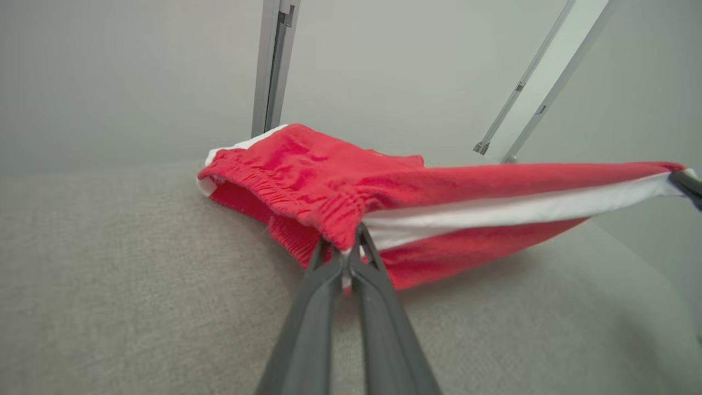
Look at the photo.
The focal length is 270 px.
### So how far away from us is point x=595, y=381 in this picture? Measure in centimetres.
Approximately 19.4 centimetres

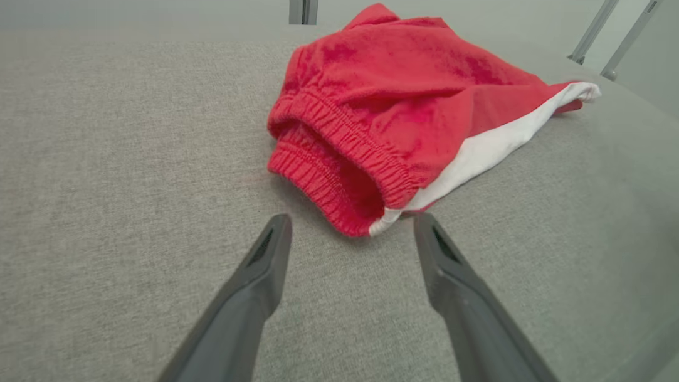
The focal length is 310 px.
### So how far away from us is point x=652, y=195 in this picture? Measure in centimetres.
Approximately 24.2 centimetres

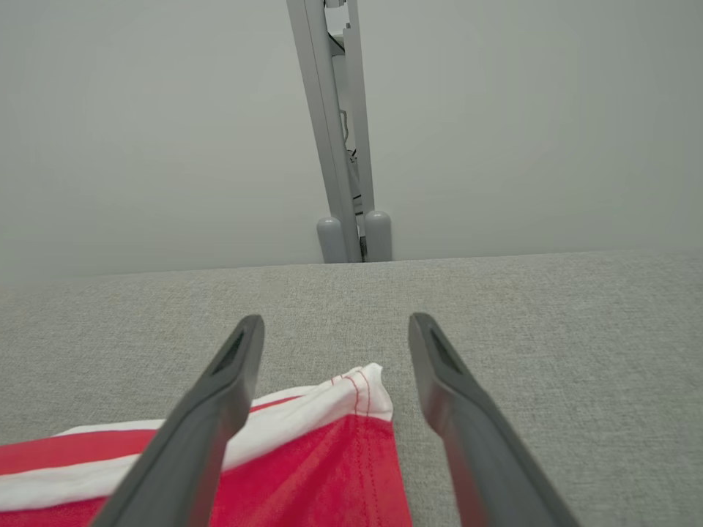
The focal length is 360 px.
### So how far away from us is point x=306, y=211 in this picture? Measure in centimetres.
Approximately 53.3 centimetres

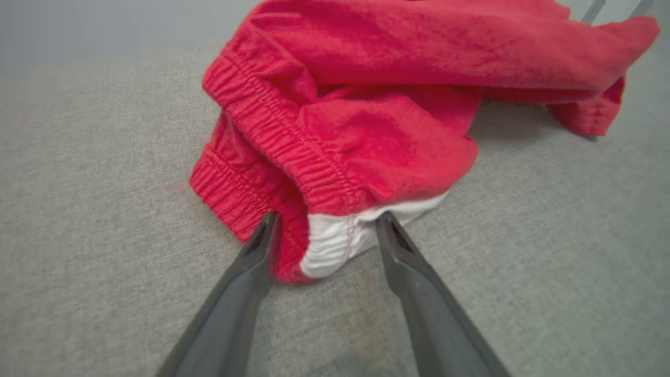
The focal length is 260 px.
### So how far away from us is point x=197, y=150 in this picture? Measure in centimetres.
Approximately 13.5 centimetres

